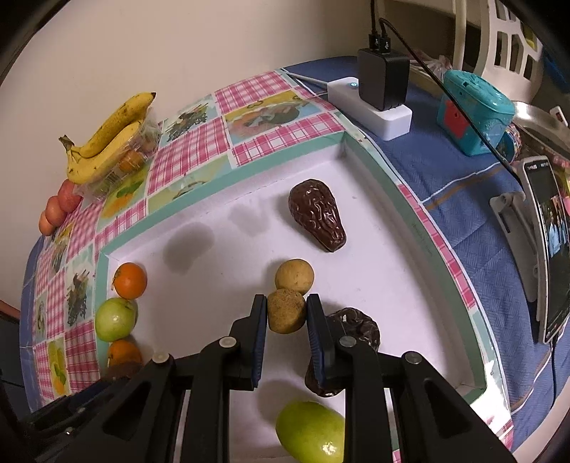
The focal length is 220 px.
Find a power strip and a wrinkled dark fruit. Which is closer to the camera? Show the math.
Power strip: at (388, 124), depth ≈ 18.6 cm
Wrinkled dark fruit: at (313, 209), depth ≈ 14.8 cm
Compare the depths: 14.8 < 18.6
Closer: wrinkled dark fruit
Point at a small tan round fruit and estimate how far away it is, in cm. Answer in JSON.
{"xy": [285, 304], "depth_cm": 11.5}
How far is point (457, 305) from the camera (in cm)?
10.2
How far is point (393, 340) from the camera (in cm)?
12.3
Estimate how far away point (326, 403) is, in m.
0.115
